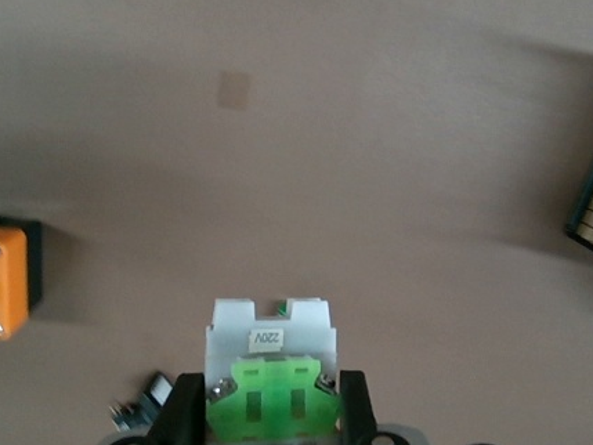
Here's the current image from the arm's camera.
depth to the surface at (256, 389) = 14.5 centimetres
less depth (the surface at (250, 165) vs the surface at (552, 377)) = The surface at (250, 165)
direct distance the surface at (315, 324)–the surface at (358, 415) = 3.0 centimetres
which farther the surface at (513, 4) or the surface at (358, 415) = The surface at (513, 4)
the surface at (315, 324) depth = 15.6 centimetres
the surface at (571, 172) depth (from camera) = 45.5 centimetres
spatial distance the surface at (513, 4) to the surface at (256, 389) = 39.0 centimetres
